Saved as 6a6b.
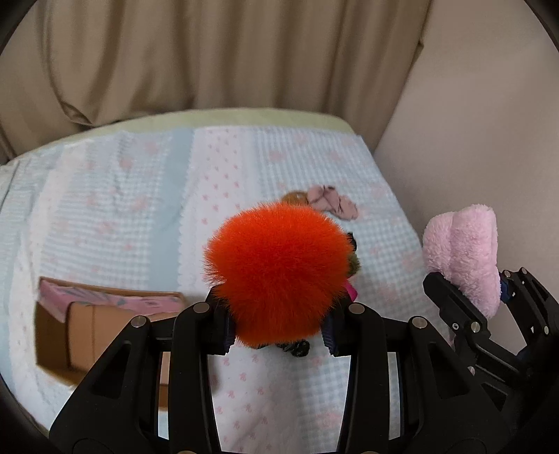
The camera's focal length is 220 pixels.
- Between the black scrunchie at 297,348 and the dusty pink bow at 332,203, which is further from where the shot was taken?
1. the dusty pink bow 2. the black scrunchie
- 1.
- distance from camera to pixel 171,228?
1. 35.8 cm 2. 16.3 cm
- 1.
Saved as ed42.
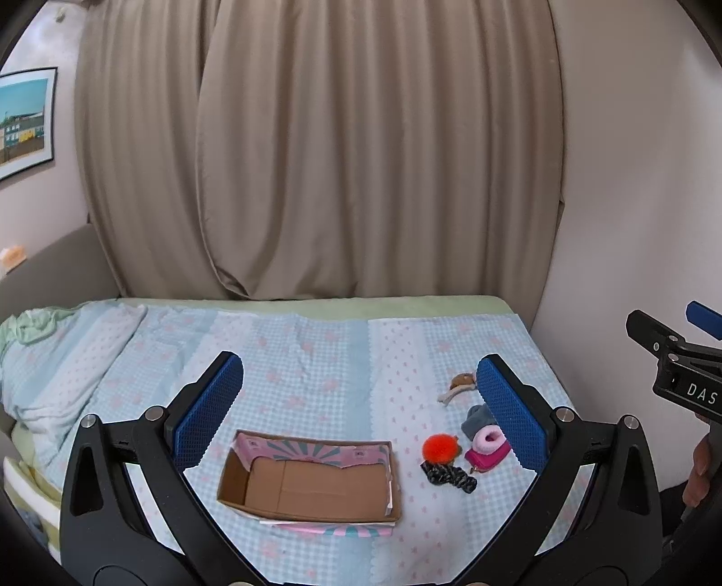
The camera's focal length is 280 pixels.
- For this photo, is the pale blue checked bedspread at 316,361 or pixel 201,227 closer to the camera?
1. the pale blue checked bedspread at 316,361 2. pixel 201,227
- 1.
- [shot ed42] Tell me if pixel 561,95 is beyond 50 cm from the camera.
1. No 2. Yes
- 2.
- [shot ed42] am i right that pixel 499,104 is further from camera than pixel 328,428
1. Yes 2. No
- 1.
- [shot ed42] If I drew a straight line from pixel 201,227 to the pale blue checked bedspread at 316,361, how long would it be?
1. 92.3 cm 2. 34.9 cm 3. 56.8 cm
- 3.
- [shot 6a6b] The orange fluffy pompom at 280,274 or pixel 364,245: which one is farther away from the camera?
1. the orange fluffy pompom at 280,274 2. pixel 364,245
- 2.
